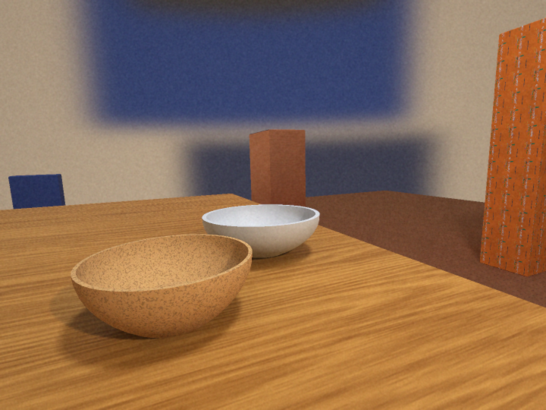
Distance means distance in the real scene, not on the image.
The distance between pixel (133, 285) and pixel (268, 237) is 111 millimetres.
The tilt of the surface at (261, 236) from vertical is 16°.
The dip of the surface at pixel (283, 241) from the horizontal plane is 57°.
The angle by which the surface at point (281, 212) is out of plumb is 16°.
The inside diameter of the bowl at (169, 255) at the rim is 101 millimetres.
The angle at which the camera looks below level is 9°.
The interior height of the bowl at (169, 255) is 32 millimetres.
